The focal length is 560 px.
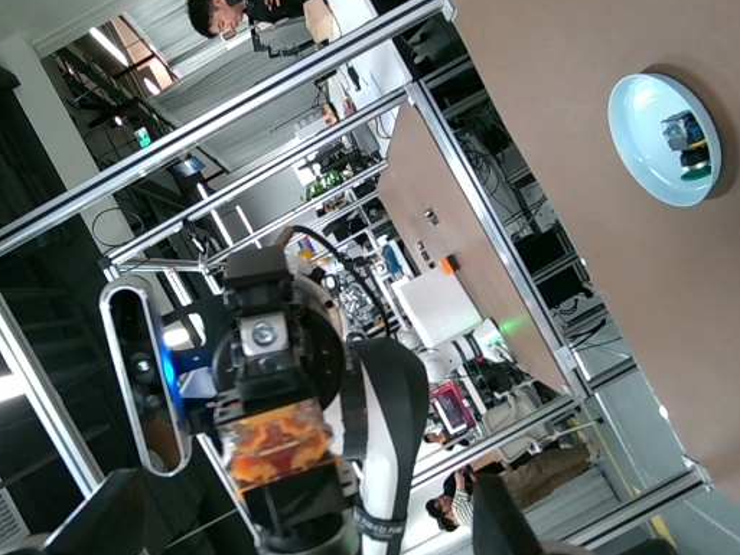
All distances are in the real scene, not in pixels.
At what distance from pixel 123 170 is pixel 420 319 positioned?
5.799 ft

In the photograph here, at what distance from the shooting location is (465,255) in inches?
94.14

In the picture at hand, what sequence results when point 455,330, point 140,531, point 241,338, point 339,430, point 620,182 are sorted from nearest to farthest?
point 140,531, point 241,338, point 339,430, point 620,182, point 455,330

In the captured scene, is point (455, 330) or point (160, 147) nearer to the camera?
point (160, 147)

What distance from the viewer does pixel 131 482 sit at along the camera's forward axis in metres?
0.140

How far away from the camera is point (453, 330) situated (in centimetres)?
264.8

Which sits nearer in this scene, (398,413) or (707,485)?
(398,413)

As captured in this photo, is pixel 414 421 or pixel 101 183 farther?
pixel 101 183

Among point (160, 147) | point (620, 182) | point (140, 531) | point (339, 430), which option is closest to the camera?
point (140, 531)

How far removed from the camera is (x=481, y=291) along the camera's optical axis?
2.439 meters

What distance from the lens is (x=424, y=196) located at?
2.584 meters

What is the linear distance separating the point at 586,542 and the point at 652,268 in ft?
2.070

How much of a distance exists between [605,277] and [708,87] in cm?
56.9

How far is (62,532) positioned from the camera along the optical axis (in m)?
0.113

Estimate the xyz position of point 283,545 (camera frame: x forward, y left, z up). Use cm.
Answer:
(31.2, 4.9, -15.2)

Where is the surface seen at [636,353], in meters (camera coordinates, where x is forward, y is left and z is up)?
(1.182, -0.558, -0.161)

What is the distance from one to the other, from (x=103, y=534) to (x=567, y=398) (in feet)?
6.447

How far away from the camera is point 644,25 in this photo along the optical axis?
669 mm

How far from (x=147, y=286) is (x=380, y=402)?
0.228 meters

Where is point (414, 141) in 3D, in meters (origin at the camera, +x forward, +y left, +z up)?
(2.214, -0.175, 0.534)

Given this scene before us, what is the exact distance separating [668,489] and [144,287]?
4.146 ft

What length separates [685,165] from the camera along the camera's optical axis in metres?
0.674

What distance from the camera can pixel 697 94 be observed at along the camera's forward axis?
0.645 meters
